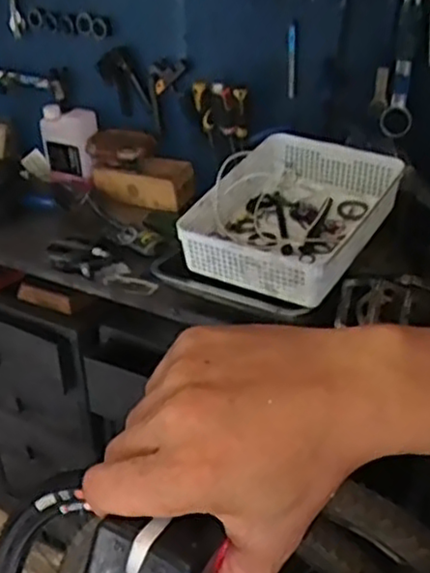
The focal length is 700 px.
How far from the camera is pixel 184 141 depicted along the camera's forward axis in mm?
1525

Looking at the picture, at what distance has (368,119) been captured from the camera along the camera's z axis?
4.285 ft

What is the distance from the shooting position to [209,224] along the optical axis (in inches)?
44.54

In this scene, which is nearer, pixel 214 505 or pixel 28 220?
pixel 214 505

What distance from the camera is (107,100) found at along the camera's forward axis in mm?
1580

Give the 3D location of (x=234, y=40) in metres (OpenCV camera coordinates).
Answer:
(0.037, -0.477, 1.390)

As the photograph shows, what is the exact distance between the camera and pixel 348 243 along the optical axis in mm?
1045

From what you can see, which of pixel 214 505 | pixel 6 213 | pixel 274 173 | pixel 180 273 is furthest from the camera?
pixel 6 213

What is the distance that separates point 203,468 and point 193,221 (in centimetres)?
83.8

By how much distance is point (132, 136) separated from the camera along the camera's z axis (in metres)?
1.593

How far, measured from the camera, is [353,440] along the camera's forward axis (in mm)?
294

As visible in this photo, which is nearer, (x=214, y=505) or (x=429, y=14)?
(x=214, y=505)

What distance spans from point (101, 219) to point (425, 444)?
4.056 ft

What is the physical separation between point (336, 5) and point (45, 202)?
717 millimetres

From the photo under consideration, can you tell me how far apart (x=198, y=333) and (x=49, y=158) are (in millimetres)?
1429

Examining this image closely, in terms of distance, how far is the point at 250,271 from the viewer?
1045 millimetres

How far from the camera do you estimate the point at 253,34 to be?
1.367m

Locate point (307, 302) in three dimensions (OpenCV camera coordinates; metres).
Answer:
(0.136, 0.025, 1.029)

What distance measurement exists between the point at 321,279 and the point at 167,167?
0.698 m

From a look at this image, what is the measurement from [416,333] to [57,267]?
1.070m

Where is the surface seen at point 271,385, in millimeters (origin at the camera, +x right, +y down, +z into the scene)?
(24, 42, 292)

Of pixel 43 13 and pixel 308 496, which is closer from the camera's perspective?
pixel 308 496

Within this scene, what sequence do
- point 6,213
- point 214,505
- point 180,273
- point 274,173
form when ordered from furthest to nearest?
point 6,213 > point 274,173 > point 180,273 > point 214,505
